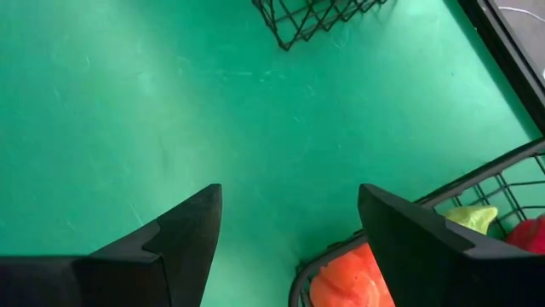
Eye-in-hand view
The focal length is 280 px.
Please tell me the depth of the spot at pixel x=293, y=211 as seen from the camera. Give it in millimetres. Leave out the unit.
269
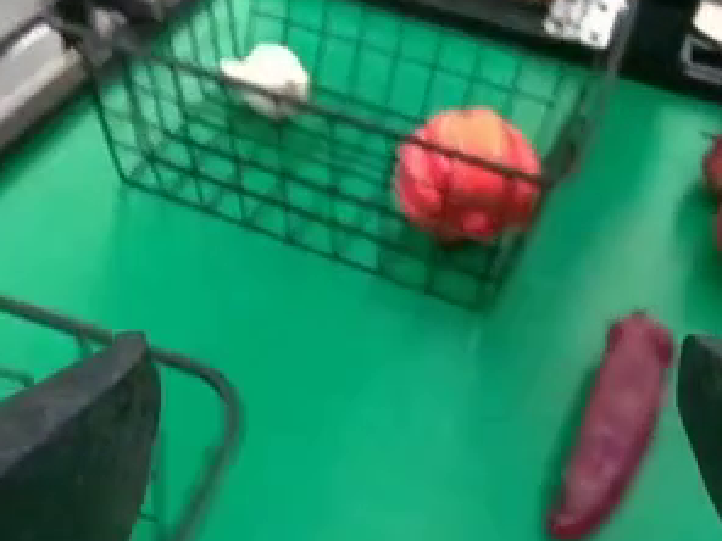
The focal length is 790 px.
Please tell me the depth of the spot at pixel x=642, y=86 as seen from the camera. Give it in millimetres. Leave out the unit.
621
